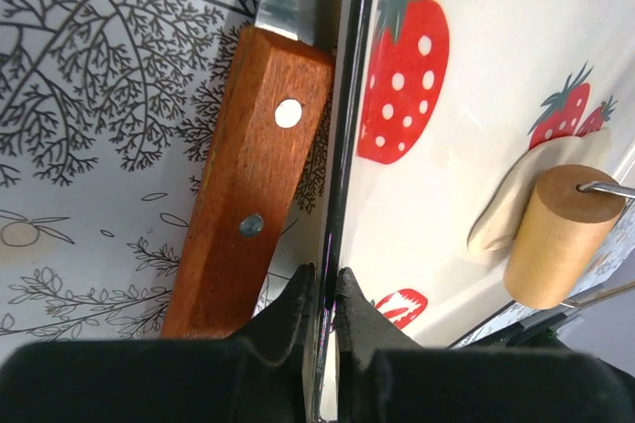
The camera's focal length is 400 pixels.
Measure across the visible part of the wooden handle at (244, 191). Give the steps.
Actual size: about 2.3 cm
Endpoints: (202, 180), (289, 203)
Size in pixels = sqrt((289 - 202)^2 + (203 - 180)^2) = 90 px
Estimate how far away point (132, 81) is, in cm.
8.0
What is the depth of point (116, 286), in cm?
10.6
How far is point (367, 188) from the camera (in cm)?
13.9
